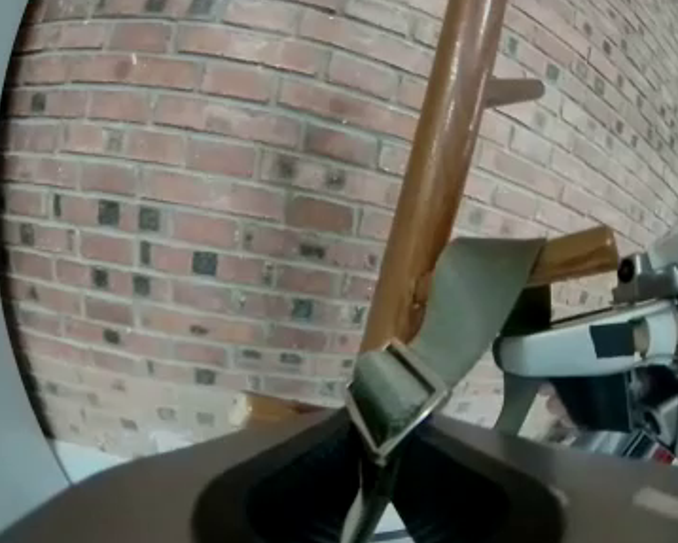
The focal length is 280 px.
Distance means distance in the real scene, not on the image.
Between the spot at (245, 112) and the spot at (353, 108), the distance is 6.6 in.
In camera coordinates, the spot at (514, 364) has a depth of 5.4 in.
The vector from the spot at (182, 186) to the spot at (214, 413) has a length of 18.2 in.
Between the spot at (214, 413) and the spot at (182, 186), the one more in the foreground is the spot at (182, 186).
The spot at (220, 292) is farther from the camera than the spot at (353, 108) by 2.6 in.
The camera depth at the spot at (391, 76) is 16.1 in.
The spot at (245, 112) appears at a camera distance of 15.9 in.
